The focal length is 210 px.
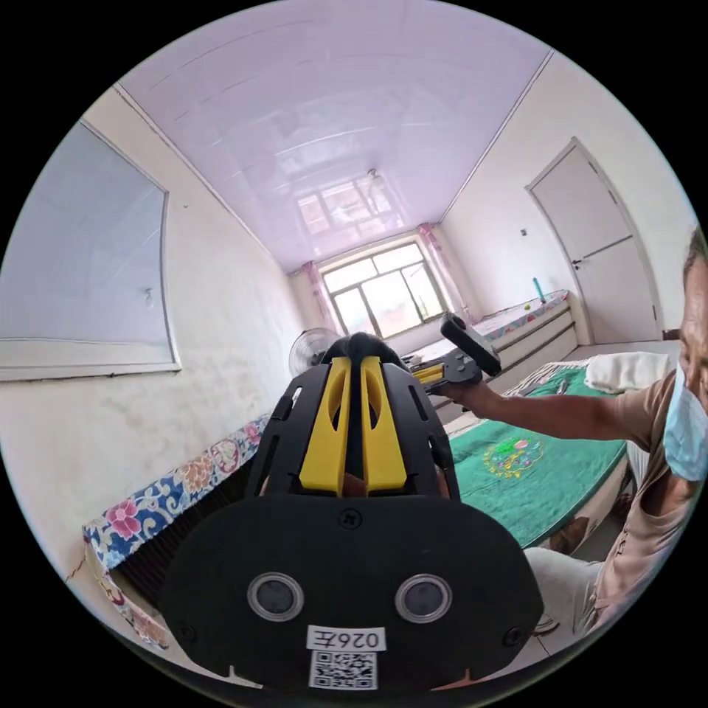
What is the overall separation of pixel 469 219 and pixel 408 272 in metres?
1.521

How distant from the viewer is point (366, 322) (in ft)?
12.027

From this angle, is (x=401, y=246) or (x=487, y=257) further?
(x=401, y=246)

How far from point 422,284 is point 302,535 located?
4130 mm

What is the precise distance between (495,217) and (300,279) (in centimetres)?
341.6

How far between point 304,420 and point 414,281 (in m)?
4.064

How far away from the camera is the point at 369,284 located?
12.071 feet

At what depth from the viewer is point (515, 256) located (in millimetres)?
2322

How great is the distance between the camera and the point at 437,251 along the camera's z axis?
11.336 feet

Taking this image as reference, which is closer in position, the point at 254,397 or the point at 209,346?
the point at 209,346

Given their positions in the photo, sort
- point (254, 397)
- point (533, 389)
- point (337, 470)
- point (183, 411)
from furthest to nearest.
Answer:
1. point (254, 397)
2. point (533, 389)
3. point (183, 411)
4. point (337, 470)

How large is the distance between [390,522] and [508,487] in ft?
2.559

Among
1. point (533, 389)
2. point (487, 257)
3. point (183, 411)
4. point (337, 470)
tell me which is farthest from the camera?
point (487, 257)

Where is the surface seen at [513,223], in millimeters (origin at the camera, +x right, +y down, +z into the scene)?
(2215, -1948, 2043)

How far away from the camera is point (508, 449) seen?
660 mm

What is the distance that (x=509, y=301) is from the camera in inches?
112.07

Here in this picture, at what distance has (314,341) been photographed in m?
1.329

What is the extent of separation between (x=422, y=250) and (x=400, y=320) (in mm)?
1509

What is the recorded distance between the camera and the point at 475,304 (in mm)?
3600

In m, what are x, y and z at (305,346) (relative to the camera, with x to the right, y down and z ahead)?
(-0.334, -0.096, 1.320)

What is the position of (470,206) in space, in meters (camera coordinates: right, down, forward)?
(1.899, -2.585, 2.613)

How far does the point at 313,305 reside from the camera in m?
3.464
